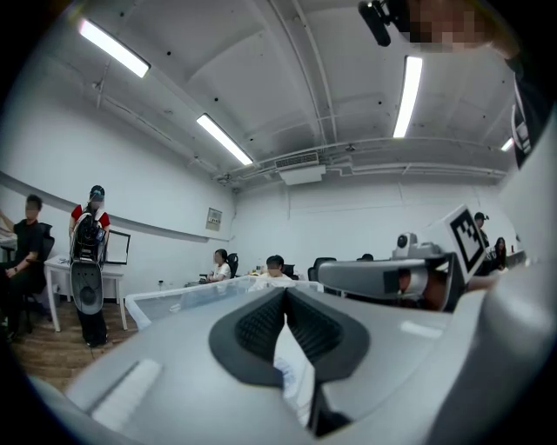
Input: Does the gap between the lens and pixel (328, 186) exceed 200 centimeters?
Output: yes
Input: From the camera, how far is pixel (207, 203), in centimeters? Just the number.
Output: 299
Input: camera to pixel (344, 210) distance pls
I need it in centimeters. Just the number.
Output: 268
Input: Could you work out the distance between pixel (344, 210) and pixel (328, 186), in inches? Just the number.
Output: 27
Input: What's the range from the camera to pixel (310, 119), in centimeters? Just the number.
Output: 185
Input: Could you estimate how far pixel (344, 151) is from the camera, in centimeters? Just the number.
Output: 242
